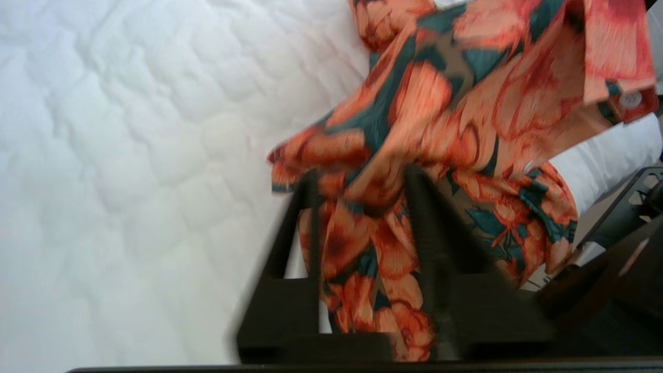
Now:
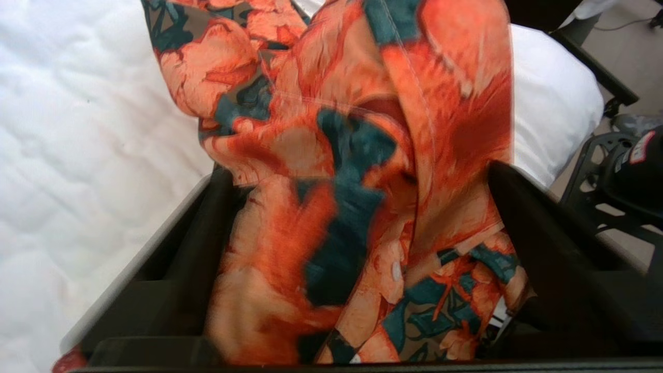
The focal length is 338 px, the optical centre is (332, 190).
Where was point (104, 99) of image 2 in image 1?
[295, 31]
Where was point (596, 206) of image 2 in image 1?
[640, 216]
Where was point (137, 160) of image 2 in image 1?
[307, 75]
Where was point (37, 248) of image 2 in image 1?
[235, 109]
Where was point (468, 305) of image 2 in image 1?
[519, 247]
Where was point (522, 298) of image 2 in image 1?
[561, 264]
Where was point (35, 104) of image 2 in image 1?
[252, 23]
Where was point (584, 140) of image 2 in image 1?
[640, 167]
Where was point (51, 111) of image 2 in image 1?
[259, 30]
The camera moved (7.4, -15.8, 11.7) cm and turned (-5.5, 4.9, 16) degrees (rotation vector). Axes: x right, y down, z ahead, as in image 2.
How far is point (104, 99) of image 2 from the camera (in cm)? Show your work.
In image 1: (295, 31)
Lens distortion: small
Without the rotation = (295, 31) rotated by (5.5, -4.9, -16) degrees = (213, 8)
Shift in x = 213 - 104 = 109 px
Pixels from centre = 213 - 332 = -119 px
Depth = (focal length × move right - pixels from centre × move ahead) / shift = (338 × 7.4 - (-119) × 11.7) / 109 = (2501.2 - (-1392.3)) / 109 = 3893.5 / 109 = 35.7 cm
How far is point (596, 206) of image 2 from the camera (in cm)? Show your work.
In image 1: (640, 216)
Lens distortion: small
Without the rotation = (640, 216) rotated by (5.5, -4.9, -16) degrees = (585, 106)
Shift in y = 106 - 206 = -100 px
Pixels from centre = 106 - 190 = -84 px
Depth = (focal length × move down - pixels from centre × move ahead) / shift = (338 × (-15.8) - (-84) × 11.7) / (-100) = (-5340.4 - (-982.8)) / (-100) = -4357.6 / (-100) = 43.6 cm
